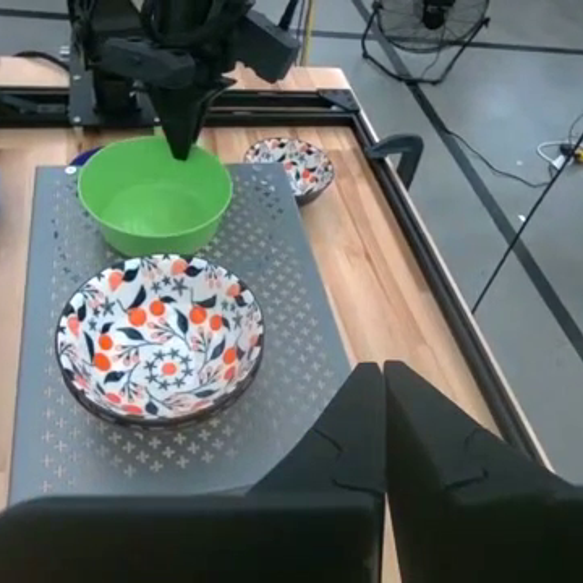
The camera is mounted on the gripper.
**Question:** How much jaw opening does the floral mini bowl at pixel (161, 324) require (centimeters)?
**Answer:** 11.6

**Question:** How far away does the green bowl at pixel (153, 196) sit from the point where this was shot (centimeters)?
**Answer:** 46.6

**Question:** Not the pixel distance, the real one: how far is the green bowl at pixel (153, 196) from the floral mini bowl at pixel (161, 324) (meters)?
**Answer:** 0.157

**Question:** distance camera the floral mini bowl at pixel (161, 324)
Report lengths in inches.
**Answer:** 14.2

